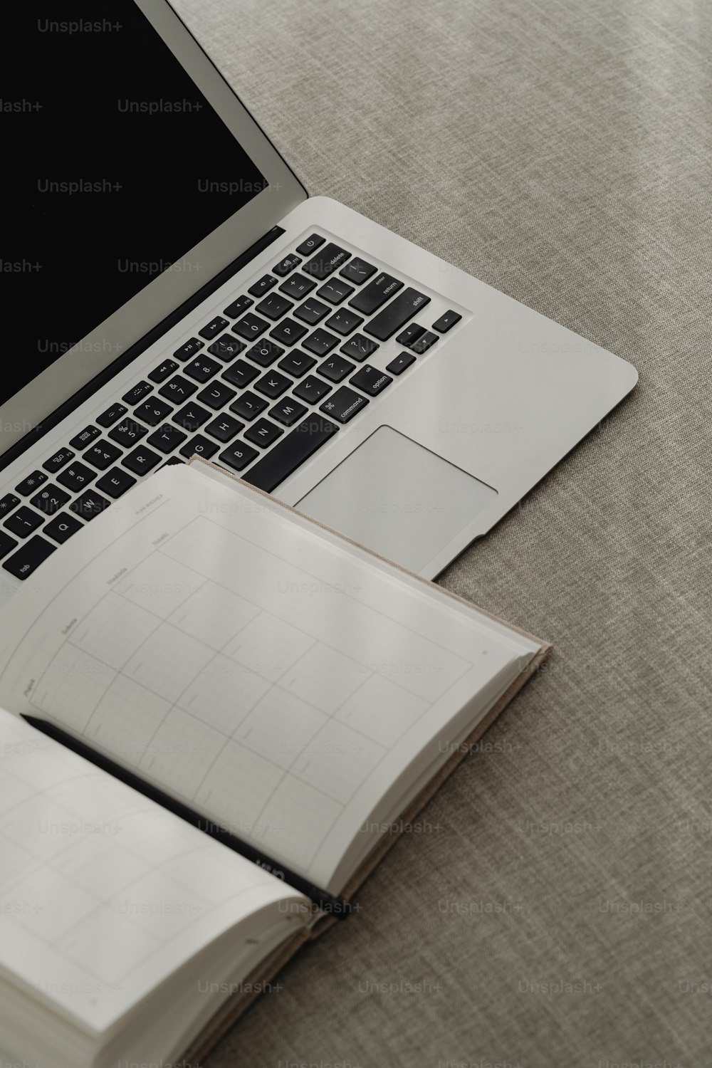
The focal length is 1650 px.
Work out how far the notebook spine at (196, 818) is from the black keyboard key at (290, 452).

20.6 cm

